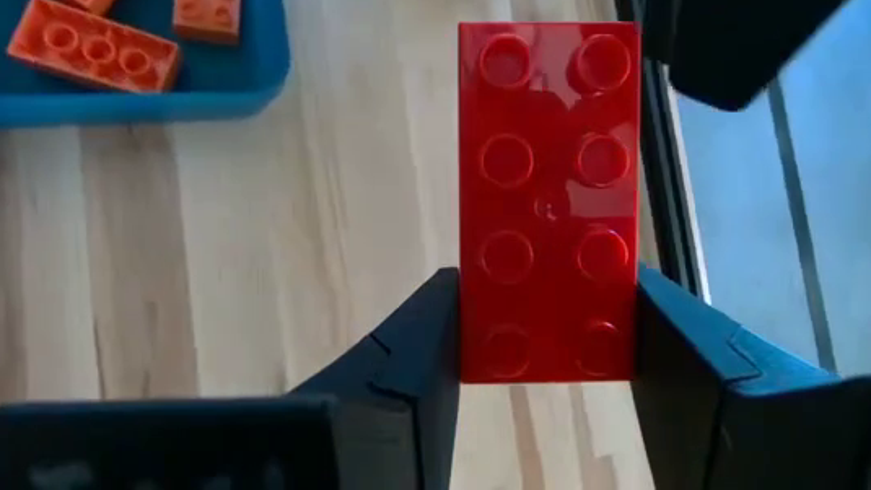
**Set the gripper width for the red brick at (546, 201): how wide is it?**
In reality, the red brick at (546, 201) is 1.2 in wide.

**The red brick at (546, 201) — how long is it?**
The actual length of the red brick at (546, 201) is close to 2.5 in.

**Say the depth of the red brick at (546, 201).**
The depth of the red brick at (546, 201) is 3.6 in.

